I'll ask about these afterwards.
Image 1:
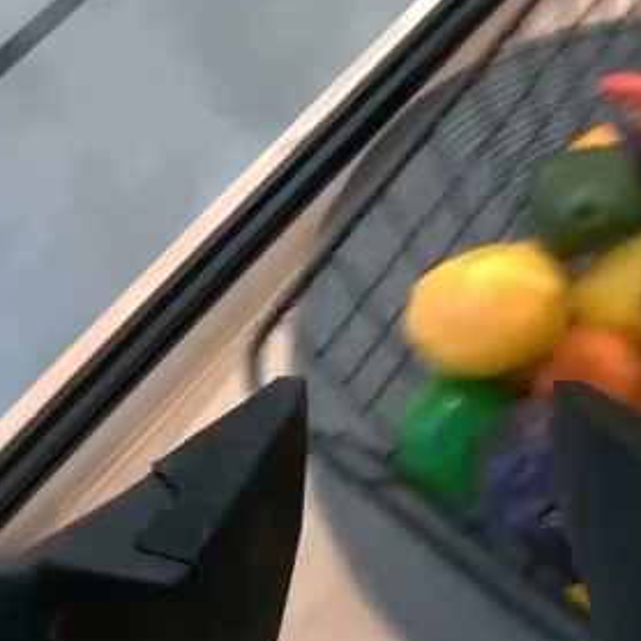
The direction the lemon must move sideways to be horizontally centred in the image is left.
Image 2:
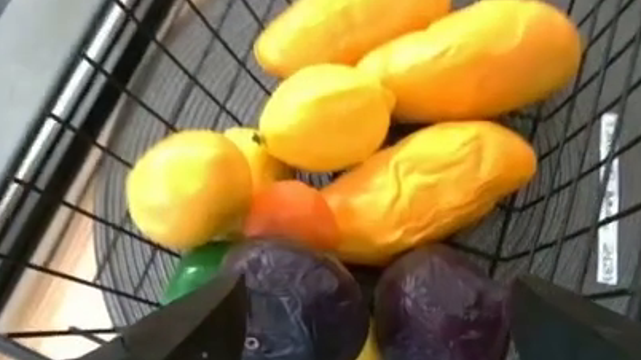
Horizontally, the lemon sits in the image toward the left.
